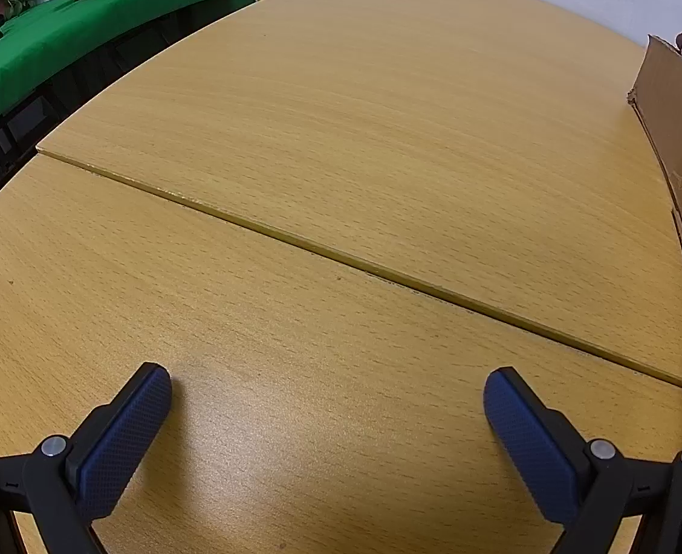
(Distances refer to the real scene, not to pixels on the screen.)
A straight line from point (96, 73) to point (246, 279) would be 0.87 meters long.
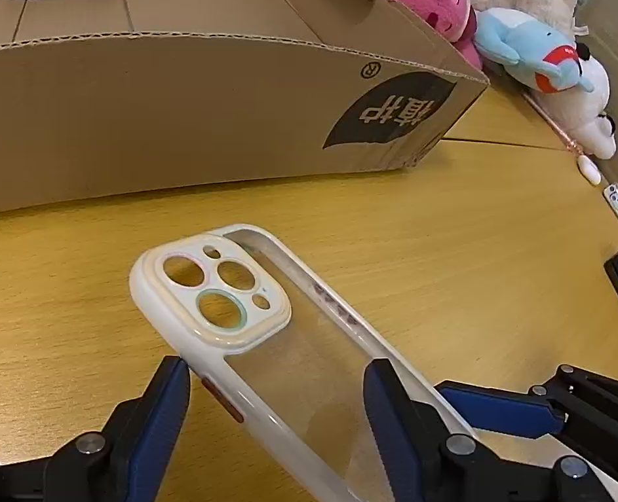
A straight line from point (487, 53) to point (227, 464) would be 0.54 meters long.
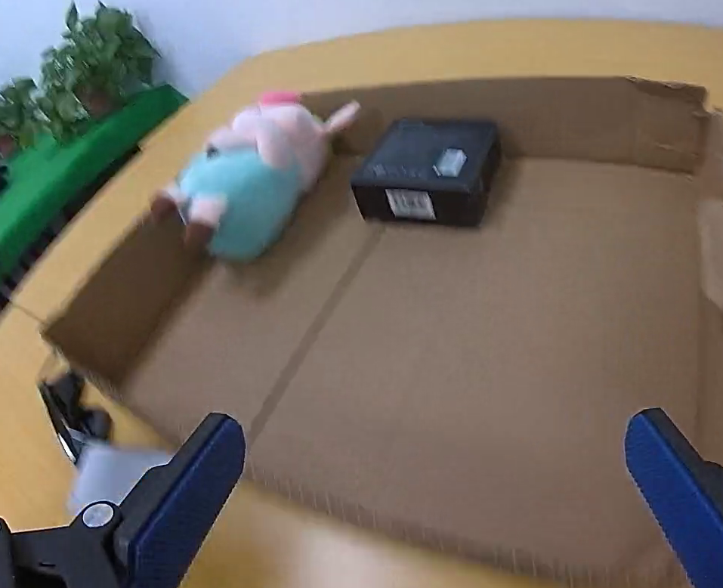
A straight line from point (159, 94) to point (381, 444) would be 1.28 meters long.
